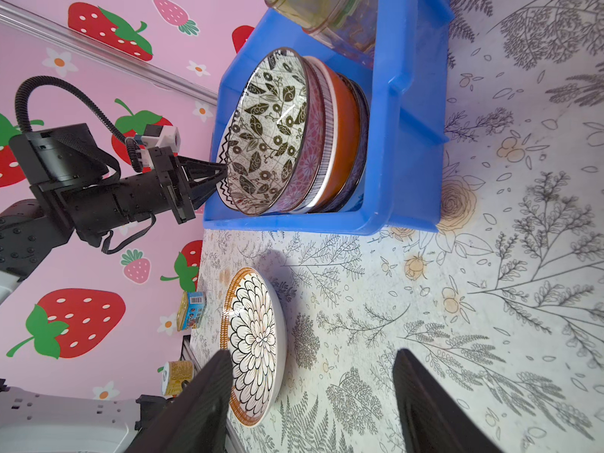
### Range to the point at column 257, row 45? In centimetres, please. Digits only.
33.2

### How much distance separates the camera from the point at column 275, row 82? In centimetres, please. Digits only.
23.5

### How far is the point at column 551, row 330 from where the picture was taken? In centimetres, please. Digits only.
14.2

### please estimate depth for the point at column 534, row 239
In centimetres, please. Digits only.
15.2

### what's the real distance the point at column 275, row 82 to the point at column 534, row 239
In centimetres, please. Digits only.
23.1

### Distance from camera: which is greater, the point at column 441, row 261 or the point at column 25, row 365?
point at column 25, row 365

